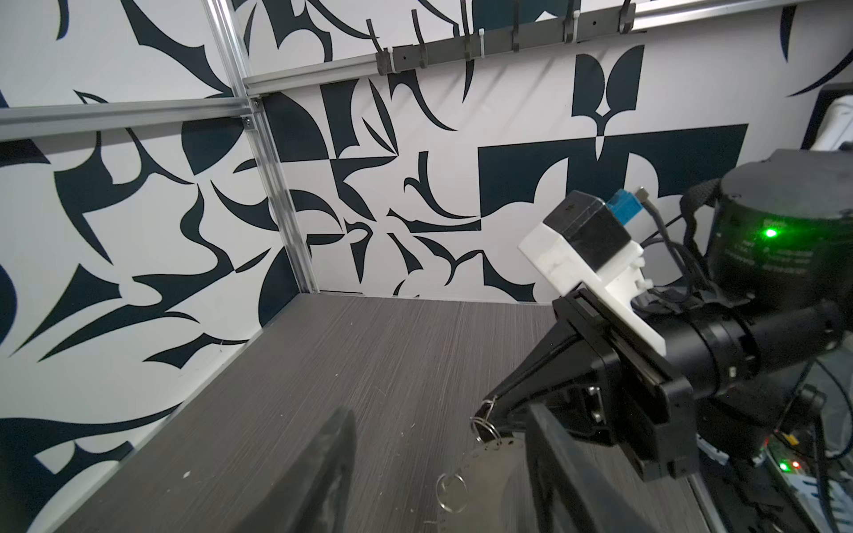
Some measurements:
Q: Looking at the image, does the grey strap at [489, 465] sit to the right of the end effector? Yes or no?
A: Yes
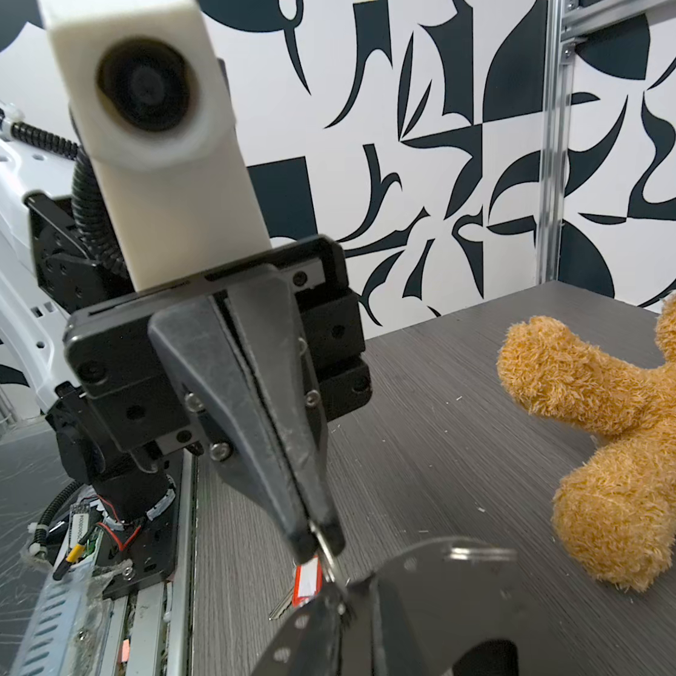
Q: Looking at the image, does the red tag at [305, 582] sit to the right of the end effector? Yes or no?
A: No
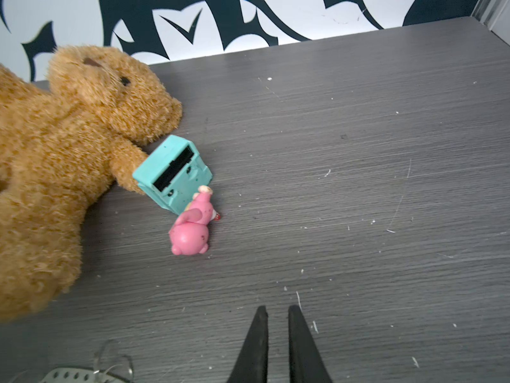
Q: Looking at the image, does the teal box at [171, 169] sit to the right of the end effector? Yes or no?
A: No
